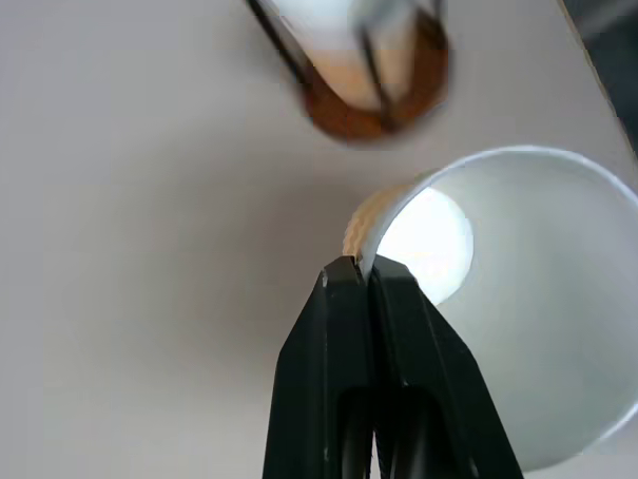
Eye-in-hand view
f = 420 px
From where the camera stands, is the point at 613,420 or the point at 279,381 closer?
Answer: point at 279,381
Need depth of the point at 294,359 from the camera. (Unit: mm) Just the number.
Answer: 64
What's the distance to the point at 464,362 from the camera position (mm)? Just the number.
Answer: 64
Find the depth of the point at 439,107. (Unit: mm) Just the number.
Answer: 249
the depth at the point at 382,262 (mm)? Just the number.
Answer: 85
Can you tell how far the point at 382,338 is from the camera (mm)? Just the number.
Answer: 67
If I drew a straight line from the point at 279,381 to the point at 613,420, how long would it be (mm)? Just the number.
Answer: 70
